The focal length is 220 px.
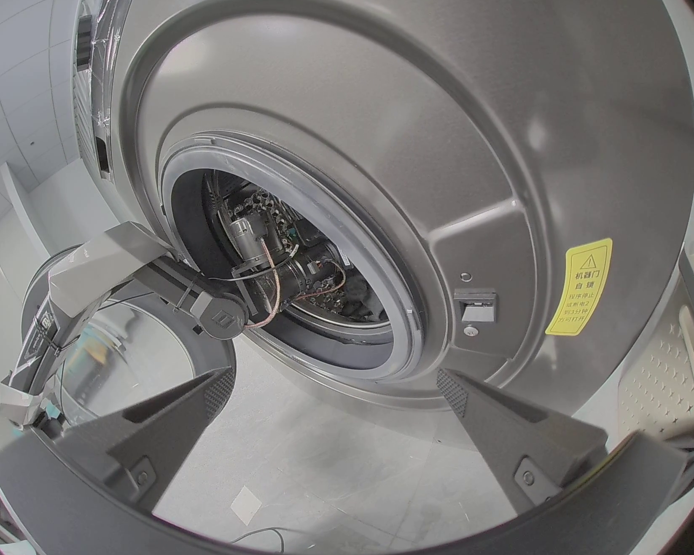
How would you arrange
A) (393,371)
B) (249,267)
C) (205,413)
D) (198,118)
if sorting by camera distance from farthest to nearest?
(249,267) > (393,371) > (198,118) > (205,413)

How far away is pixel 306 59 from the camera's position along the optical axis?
5.4cm

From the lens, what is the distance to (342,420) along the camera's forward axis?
1.762 feet

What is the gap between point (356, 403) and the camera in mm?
387

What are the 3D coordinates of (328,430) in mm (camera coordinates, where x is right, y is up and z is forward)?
(-44, -414, 528)

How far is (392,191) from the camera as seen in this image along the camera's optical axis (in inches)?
3.37

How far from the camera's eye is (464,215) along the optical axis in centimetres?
7.6

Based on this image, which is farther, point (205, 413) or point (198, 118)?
point (198, 118)

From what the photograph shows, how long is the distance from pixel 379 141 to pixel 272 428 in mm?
770

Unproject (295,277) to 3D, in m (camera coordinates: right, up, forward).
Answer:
(-0.061, -0.001, 0.256)

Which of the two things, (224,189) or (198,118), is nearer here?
(198,118)

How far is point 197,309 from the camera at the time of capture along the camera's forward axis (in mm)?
207

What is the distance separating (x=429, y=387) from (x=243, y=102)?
0.272m

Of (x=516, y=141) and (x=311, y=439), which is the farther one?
(x=311, y=439)

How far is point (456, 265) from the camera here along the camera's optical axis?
96mm

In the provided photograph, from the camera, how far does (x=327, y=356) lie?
31.8cm

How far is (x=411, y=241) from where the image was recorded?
0.100m

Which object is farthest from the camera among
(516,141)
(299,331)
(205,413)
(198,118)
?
(299,331)

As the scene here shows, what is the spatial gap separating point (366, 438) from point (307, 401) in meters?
0.222

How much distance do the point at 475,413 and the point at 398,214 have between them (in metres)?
0.088

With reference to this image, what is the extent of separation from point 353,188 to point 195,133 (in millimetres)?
114

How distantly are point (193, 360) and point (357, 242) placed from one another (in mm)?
399

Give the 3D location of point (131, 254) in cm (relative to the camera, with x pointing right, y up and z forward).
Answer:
(-22.1, 2.0, 16.3)
